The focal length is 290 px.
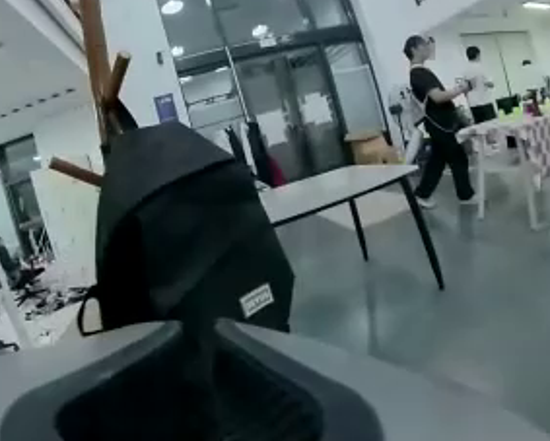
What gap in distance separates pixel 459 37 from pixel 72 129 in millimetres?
7648

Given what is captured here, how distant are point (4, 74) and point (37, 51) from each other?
817 millimetres

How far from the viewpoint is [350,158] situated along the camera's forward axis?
17.326 feet

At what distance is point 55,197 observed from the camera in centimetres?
337.4

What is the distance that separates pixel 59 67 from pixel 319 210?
3.152 m

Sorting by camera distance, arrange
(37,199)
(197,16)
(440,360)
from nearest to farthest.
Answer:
(440,360) → (37,199) → (197,16)

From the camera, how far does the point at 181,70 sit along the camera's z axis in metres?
4.214

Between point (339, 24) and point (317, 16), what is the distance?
443 mm

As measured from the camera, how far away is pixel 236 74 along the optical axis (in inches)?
176.09

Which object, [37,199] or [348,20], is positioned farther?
[348,20]

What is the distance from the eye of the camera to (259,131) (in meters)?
4.373

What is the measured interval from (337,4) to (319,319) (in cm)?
565.6

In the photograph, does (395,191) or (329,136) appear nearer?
(395,191)

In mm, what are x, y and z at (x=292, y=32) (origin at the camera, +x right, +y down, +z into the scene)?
(442, -3323, 4677)

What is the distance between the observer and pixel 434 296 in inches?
65.51

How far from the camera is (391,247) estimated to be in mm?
2403

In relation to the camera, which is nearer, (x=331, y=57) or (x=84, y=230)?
(x=84, y=230)

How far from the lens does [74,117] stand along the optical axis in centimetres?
361.0

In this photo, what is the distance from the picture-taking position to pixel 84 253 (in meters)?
3.642

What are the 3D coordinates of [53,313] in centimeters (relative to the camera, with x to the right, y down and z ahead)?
(-262.2, 124.6, 290.9)

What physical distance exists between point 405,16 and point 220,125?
4263 millimetres

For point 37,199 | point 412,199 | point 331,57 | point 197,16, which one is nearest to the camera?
point 412,199

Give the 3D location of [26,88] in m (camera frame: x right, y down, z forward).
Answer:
(-3.172, -1.681, 2.682)
